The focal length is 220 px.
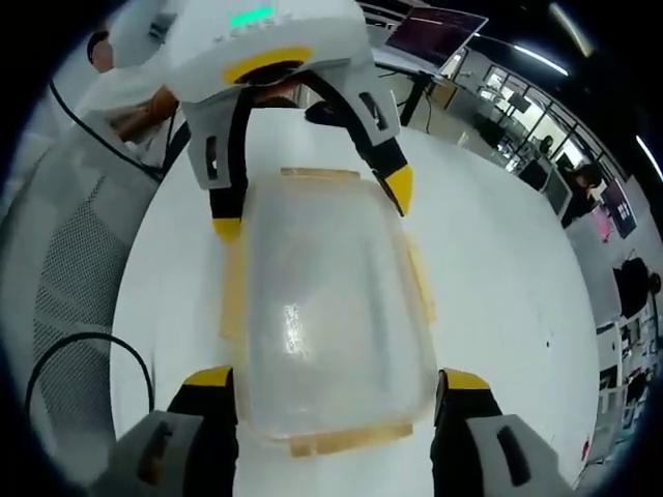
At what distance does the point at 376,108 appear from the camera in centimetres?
10.1

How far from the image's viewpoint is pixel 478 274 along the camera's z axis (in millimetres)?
239

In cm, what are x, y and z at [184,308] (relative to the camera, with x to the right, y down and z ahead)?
(-12.9, 3.8, 15.6)

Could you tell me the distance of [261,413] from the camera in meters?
0.112

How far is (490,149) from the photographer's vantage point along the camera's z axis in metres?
2.568

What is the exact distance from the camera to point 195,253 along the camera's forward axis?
0.594 ft

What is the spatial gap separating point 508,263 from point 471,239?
88 millimetres

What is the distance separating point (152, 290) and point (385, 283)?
216 millimetres

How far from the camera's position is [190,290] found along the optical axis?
164 mm

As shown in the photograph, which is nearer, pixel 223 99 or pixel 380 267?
pixel 223 99

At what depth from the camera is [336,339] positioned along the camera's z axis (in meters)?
0.148

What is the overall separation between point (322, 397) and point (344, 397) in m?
0.015

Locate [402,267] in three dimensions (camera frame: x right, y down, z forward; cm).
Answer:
(6.2, 0.2, 18.7)

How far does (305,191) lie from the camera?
194 mm

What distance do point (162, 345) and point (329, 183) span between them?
0.709 feet

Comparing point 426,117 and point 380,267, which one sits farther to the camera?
point 426,117

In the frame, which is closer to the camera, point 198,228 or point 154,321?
point 154,321
